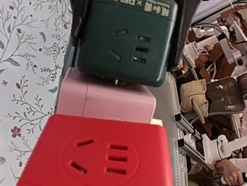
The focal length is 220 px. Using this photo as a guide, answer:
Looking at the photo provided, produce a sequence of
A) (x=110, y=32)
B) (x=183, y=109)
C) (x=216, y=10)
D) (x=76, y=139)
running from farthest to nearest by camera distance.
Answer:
(x=183, y=109), (x=216, y=10), (x=110, y=32), (x=76, y=139)

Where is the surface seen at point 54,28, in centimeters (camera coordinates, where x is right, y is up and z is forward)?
(-15.2, 14.7, 46.8)

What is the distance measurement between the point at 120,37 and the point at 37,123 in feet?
0.885

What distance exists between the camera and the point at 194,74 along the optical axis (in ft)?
6.884

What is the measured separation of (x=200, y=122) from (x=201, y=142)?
2.931 feet

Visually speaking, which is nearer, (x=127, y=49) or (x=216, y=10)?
(x=127, y=49)

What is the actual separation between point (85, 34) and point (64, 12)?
17.89 inches

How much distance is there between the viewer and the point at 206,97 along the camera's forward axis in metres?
1.941

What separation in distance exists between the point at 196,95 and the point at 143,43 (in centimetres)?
180.0

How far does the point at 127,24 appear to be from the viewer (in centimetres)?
12.4

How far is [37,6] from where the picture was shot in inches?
17.47

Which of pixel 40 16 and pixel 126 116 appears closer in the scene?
pixel 126 116

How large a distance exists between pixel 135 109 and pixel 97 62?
0.117 ft

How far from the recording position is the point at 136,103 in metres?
0.131

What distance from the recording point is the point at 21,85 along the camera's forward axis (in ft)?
1.118

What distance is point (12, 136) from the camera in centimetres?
29.4

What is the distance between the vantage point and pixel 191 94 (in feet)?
6.073

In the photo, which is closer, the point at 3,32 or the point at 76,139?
the point at 76,139

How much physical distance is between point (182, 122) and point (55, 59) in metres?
0.605

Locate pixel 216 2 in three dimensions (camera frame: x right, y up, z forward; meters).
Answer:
(0.338, 0.313, 0.695)

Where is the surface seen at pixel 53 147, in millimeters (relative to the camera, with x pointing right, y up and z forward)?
(-28, -22, 83)

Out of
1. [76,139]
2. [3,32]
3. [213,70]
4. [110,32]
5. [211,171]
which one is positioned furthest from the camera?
[213,70]

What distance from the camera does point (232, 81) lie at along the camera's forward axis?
6.623ft
